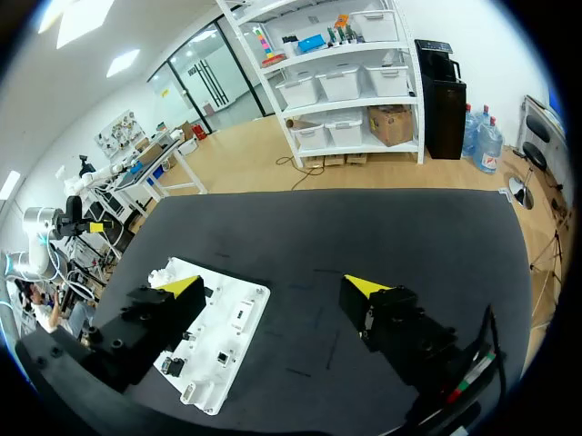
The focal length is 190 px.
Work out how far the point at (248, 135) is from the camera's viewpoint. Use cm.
271.5 cm from the camera.
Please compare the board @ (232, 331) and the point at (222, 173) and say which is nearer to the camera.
The board @ (232, 331), I think.
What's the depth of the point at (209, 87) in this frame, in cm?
It's about 277.8 cm away.
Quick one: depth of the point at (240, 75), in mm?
Around 2572 mm.
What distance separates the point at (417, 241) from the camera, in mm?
Maybe 240 mm.
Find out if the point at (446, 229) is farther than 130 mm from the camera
Yes
